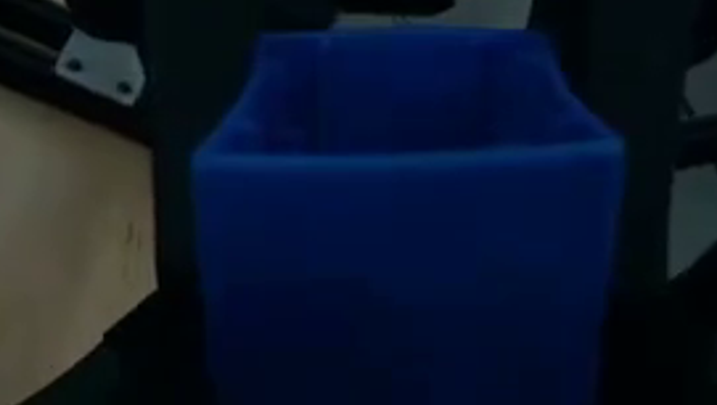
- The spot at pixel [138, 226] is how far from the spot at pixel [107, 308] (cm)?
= 6.1
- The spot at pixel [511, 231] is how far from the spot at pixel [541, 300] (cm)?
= 0.7
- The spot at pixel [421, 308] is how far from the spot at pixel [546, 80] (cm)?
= 2.7
